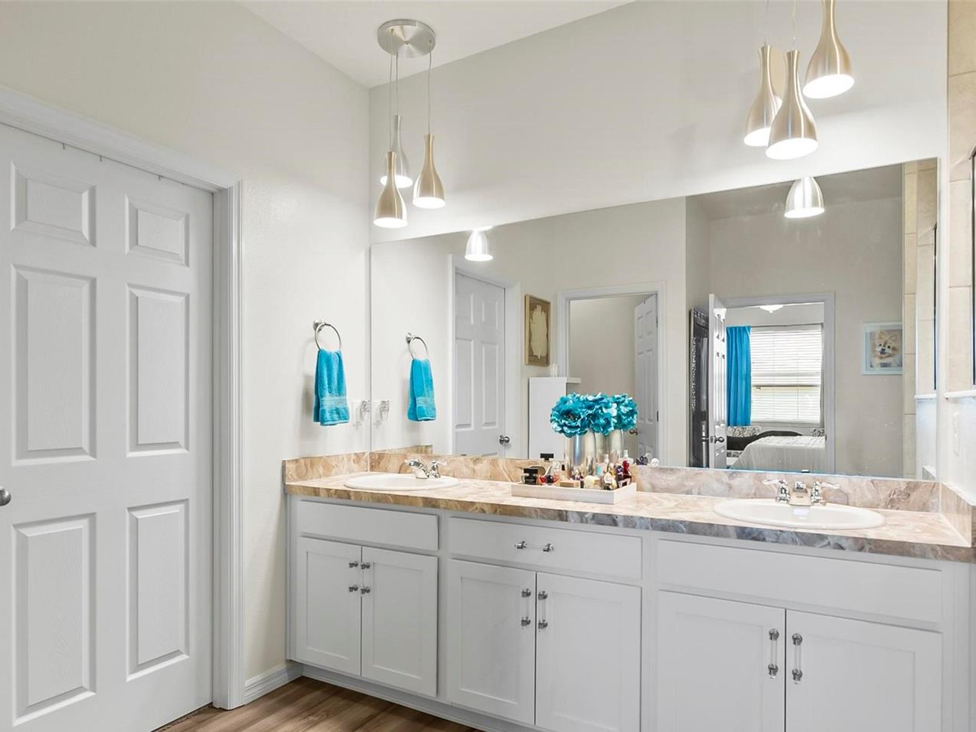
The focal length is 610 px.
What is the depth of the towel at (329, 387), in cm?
272.8
